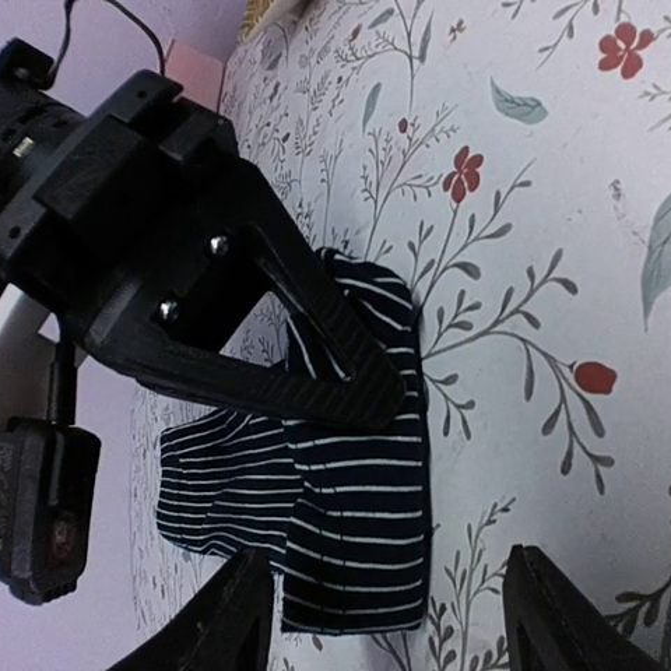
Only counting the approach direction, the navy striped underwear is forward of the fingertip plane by 2.8 centimetres.
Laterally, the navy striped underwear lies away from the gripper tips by 1.6 centimetres left.
